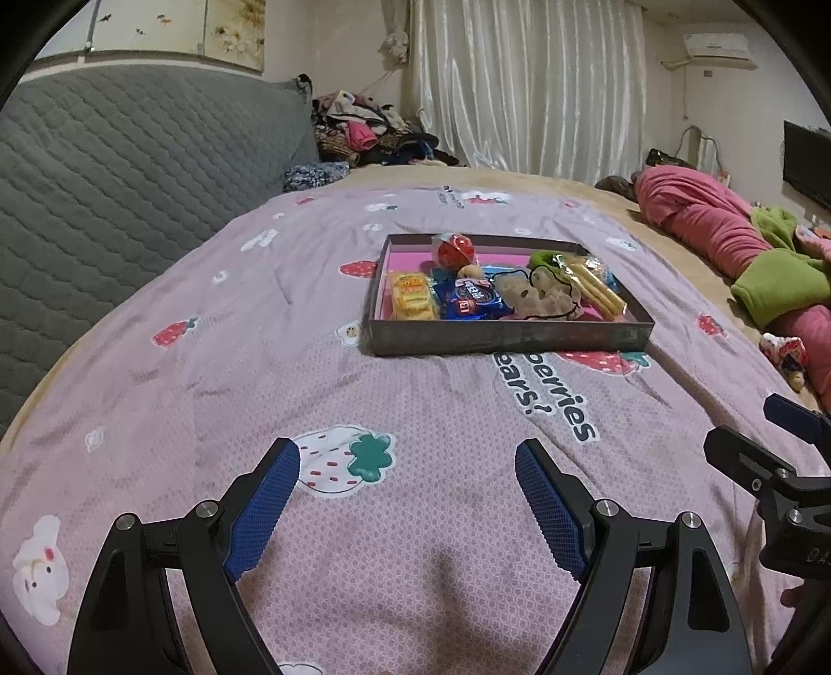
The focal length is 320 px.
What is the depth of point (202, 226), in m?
0.641
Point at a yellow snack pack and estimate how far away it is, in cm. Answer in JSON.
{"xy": [414, 303], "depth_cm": 30.2}
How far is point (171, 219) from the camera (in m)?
0.527
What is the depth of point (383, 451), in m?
0.202
